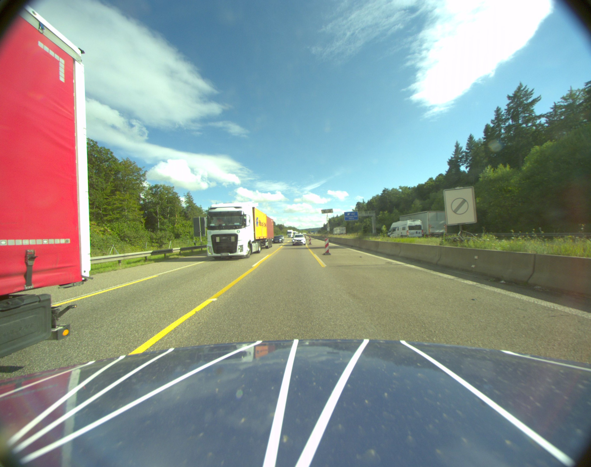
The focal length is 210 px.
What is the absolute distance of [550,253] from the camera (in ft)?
17.9

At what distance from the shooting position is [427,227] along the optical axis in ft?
77.8

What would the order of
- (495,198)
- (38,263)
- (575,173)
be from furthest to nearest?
(495,198)
(575,173)
(38,263)

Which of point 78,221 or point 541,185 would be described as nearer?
point 78,221

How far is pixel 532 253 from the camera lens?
18.8 ft

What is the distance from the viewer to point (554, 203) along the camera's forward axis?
21163 millimetres

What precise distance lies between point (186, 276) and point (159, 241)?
868 inches

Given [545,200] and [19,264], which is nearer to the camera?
[19,264]

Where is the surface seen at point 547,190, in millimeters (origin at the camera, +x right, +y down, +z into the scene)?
(26429, -4780, 21867)

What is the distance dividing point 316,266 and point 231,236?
5794mm

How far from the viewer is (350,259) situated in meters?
12.8

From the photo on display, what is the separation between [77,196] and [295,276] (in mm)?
6571

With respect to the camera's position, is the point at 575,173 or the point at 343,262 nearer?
the point at 343,262

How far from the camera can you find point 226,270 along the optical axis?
10.1 meters

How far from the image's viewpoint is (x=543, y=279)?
526cm

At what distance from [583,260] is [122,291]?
12.5m

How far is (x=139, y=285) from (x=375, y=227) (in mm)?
72810

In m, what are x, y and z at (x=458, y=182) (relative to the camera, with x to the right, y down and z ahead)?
(61.97, -20.46, 79.42)

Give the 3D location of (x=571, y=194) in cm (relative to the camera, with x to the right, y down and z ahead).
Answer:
(2672, -402, 2016)

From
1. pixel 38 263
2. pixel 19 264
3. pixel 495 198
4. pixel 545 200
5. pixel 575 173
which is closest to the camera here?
pixel 19 264

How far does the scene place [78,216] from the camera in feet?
8.51

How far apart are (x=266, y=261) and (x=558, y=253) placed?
452 inches

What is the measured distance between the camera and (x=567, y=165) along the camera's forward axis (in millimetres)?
20485
